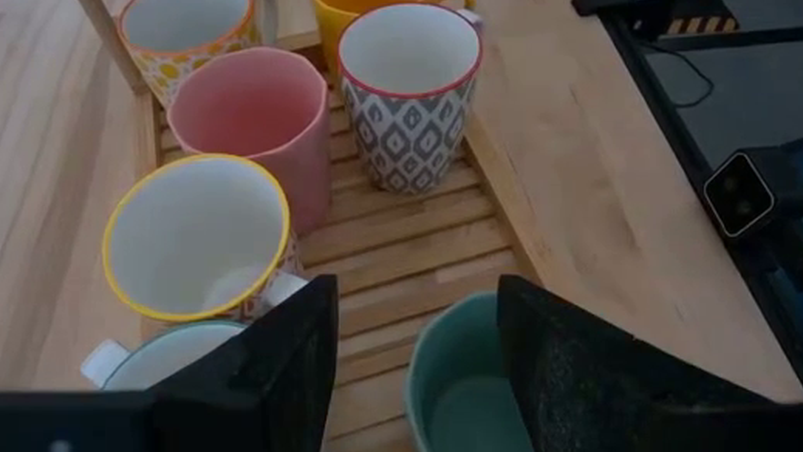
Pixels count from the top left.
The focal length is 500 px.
Query: Which way would a fan aimed from the red-rimmed mug at 410,42 at the pink mug at 248,110 push the air, left or right as seen by the camera?
Result: left
Query: Along the image's horizontal, which way should someone push the red-rimmed mug at 410,42 to move it toward the pink mug at 248,110, left or right?
Result: left
Query: After spinning the image half a turn, is the white mug at 200,248 on the left-hand side?
Result: no
Query: Would turning the camera to the right make the white mug at 200,248 drift toward the edge of the frame?
Result: yes
